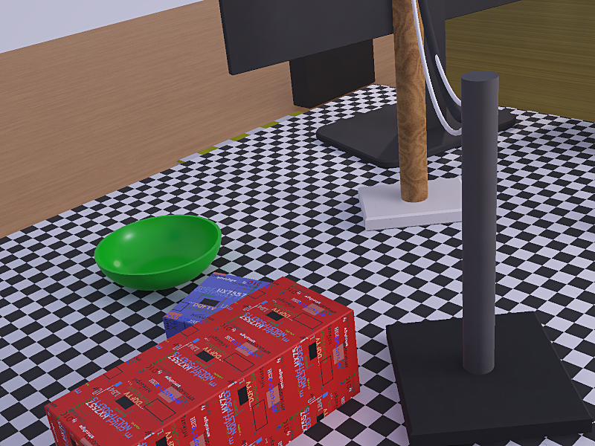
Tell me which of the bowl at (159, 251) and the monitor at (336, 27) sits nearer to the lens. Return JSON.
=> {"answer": "bowl"}
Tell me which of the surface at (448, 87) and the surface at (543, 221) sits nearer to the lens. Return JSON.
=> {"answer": "surface at (448, 87)"}
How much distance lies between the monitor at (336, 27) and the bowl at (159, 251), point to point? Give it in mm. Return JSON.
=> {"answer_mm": 334}
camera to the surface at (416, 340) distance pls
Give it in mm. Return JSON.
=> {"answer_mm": 571}
